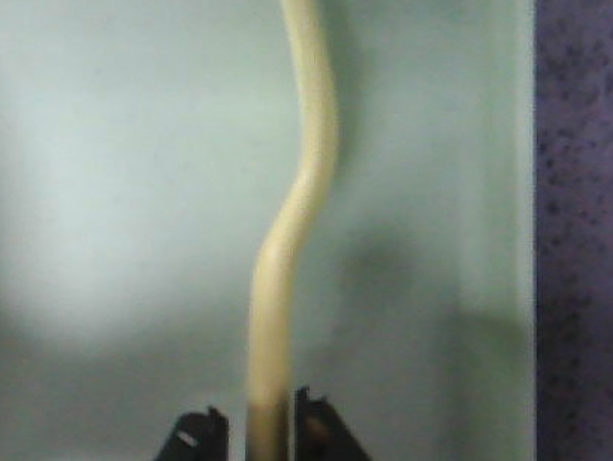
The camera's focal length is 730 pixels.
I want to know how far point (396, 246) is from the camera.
about 142 mm

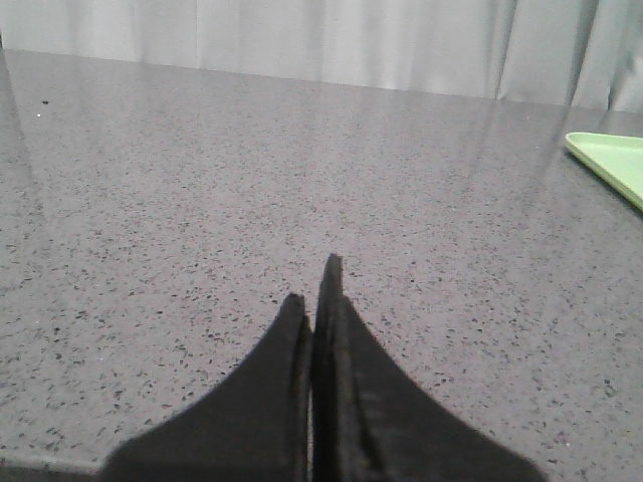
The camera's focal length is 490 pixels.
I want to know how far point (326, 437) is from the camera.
about 88 mm

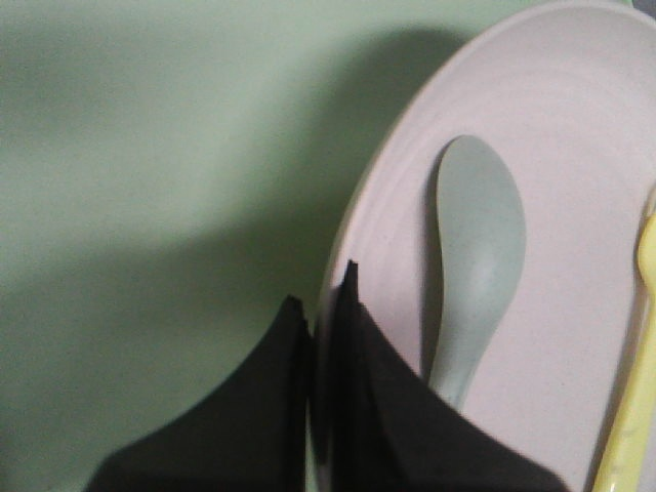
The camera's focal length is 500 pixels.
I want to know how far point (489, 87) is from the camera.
about 168 mm

